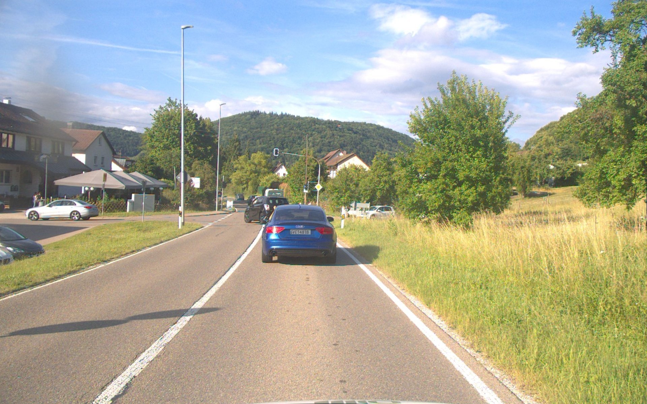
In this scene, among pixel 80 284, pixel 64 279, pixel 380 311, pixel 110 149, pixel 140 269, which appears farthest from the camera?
pixel 110 149

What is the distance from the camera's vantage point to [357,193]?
5486 cm

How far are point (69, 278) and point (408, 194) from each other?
55.4ft

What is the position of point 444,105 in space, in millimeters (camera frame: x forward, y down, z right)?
(24709, -4035, 5250)

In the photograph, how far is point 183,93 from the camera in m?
28.9

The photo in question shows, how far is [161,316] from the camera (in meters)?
6.97

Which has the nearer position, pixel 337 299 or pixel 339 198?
pixel 337 299

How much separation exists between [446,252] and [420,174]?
1039 centimetres

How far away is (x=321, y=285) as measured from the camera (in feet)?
31.7

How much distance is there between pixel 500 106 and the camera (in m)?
22.9

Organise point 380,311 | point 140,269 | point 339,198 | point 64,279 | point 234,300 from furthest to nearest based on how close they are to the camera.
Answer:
point 339,198, point 140,269, point 64,279, point 234,300, point 380,311

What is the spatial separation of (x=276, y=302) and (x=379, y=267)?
4.95 metres

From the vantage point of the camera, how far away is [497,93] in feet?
74.9

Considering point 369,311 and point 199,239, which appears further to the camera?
point 199,239

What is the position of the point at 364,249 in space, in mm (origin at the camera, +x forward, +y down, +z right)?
(16201, 1433, 1072)

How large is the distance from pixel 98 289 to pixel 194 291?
1.63 m

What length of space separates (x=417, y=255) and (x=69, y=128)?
74.2 meters

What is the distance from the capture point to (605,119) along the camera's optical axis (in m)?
19.4

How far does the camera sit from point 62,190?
5847 cm

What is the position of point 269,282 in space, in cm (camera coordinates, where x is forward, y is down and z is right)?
(1007, 149, -109)

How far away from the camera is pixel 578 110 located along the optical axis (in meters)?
20.5

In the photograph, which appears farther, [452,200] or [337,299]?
[452,200]

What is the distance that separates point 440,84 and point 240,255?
13.3 metres
